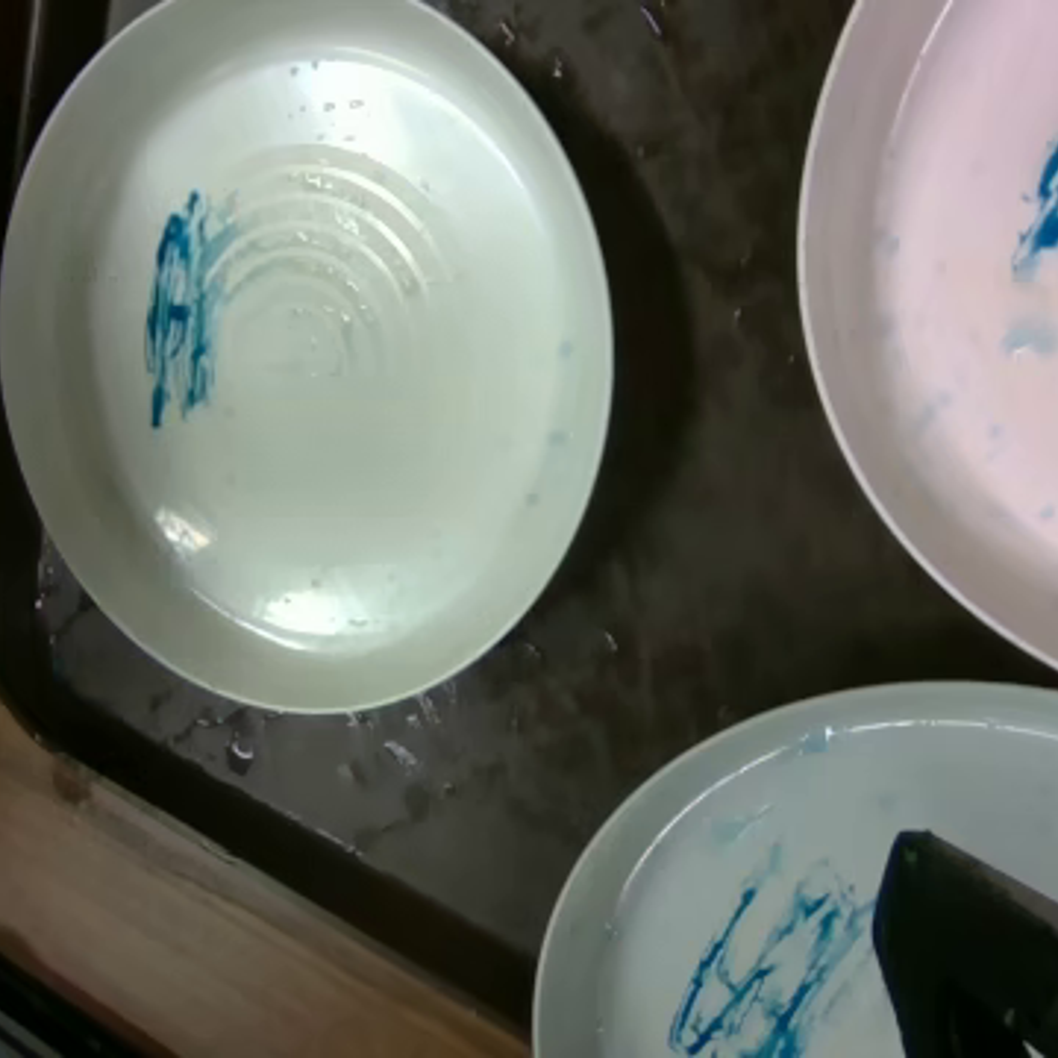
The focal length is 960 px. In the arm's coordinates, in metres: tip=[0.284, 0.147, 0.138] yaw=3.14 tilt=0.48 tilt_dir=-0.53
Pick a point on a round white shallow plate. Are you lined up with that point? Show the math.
Round white shallow plate: pixel (307, 310)
Spot straight below the gripper: (677, 566)
Offset right in the image ≈ -0.100 m
Offset up in the image ≈ 0.060 m
Image right, in the arm's axes = (cos(yaw), sin(yaw)) = (cos(3.14), sin(3.14)) = (-1.000, 0.002)
Image up, in the arm's axes = (-sin(yaw), cos(yaw)) = (-0.002, -1.000)
Move = offset right * image right + offset up * image up = -0.100 * (-1.000, 0.002) + 0.060 * (-0.002, -1.000) = (0.100, -0.060) m
New position = tip + move = (0.284, 0.147) + (0.100, -0.060) = (0.384, 0.087) m
Length of the move = sqrt(0.100^2 + (-0.060)^2) = 0.117 m
Lined up (within 0.02 m)? 0.117 >= 0.02, so no
